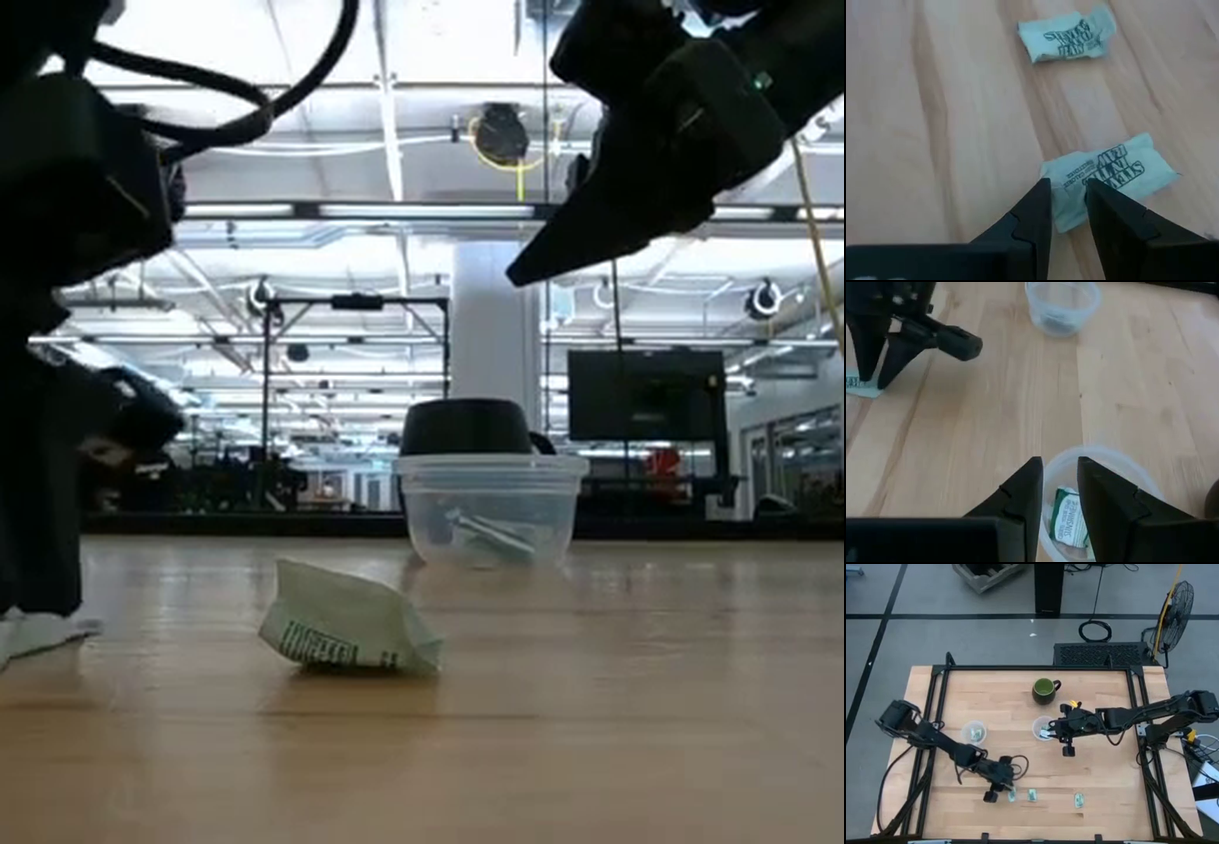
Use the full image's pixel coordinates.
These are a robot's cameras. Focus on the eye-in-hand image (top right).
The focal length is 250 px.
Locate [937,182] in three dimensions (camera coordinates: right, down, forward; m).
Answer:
(-0.038, 0.017, 0.102)

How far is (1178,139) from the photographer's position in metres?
0.127

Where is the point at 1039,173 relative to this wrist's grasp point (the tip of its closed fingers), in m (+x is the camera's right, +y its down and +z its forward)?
(-0.012, -0.005, 0.001)

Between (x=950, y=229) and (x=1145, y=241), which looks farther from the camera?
(x=950, y=229)

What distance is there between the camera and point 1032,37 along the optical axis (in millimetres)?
131

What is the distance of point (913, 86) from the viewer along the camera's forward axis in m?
0.114

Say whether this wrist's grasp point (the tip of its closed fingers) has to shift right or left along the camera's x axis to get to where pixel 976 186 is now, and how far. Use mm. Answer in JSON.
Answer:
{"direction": "left", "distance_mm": 38}

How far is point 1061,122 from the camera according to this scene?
12.0 cm

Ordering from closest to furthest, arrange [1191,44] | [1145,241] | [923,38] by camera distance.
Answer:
[1145,241] < [923,38] < [1191,44]

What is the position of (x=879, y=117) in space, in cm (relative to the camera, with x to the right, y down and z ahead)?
(-6.4, -0.9, 10.7)

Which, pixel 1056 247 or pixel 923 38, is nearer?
pixel 1056 247

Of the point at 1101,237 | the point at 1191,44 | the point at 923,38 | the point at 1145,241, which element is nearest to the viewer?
the point at 1145,241

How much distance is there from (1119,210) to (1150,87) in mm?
89

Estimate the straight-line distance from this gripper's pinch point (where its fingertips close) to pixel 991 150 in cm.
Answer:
3.6

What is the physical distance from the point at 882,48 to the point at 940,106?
0.039 metres

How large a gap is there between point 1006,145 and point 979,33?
0.061 meters

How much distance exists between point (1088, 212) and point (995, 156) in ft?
0.149

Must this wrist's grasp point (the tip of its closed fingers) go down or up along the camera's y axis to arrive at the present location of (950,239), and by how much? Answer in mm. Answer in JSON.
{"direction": "down", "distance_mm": 18}

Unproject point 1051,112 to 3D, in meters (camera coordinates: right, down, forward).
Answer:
(0.009, -0.013, 0.120)

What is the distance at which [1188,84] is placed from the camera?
0.141 metres

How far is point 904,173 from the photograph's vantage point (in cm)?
10.1

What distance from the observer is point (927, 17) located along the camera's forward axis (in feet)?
0.419

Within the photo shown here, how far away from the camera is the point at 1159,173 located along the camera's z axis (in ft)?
0.372

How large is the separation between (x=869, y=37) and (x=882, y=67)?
1.8cm

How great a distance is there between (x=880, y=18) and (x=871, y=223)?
0.094m

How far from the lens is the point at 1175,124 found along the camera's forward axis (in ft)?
0.426

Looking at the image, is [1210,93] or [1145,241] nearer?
[1145,241]
